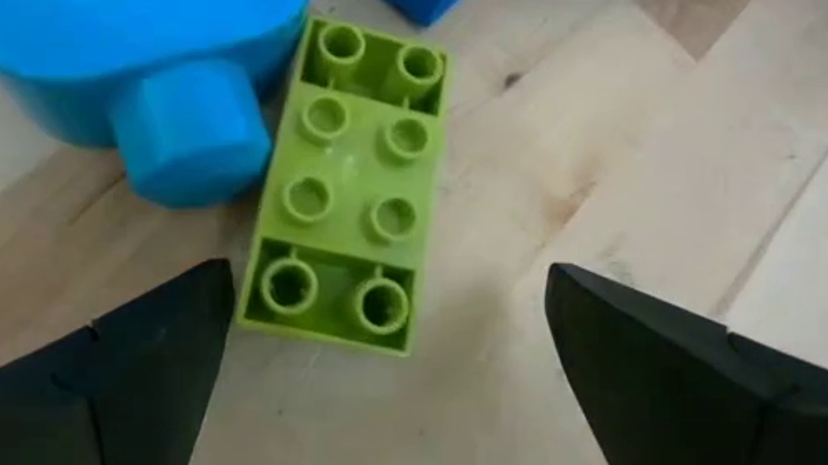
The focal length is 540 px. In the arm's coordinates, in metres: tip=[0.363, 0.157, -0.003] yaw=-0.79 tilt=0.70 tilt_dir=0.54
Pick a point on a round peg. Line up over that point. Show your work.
Round peg: pixel (124, 30)
Going straight down, the gripper lands at: (392, 283)
Error right in the picture ≈ -0.052 m
Error up in the picture ≈ 0.037 m
Picture right, in the arm's axes = (cos(yaw), sin(yaw)) = (cos(-0.79), sin(-0.79)) = (0.704, -0.710)
Picture up, in the arm's axes = (-sin(yaw), cos(yaw)) = (0.710, 0.704)
Move = error right * picture right + error up * picture up = -0.052 * (0.704, -0.710) + 0.037 * (0.710, 0.704) = (-0.010, 0.063) m
Target = tip + move = (0.363, 0.157) + (-0.010, 0.063) = (0.353, 0.220) m
Length of the move = sqrt((-0.010)^2 + 0.063^2) = 0.064 m
Lined up before the move (within 0.02 m)? 0.064 >= 0.02, so no
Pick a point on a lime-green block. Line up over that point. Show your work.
Lime-green block: pixel (349, 189)
Going straight down, the gripper lands at: (392, 283)
Error right in the picture ≈ -0.011 m
Error up in the picture ≈ 0.016 m
Picture right, in the arm's axes = (cos(yaw), sin(yaw)) = (cos(-0.79), sin(-0.79)) = (0.704, -0.710)
Picture up, in the arm's axes = (-sin(yaw), cos(yaw)) = (0.710, 0.704)
Move = error right * picture right + error up * picture up = -0.011 * (0.704, -0.710) + 0.016 * (0.710, 0.704) = (0.004, 0.019) m
Target = tip + move = (0.363, 0.157) + (0.004, 0.019) = (0.367, 0.176) m
Length of the move = sqrt(0.004^2 + 0.019^2) = 0.019 m
Lined up before the move (within 0.02 m)? 0.019 < 0.02, so yes
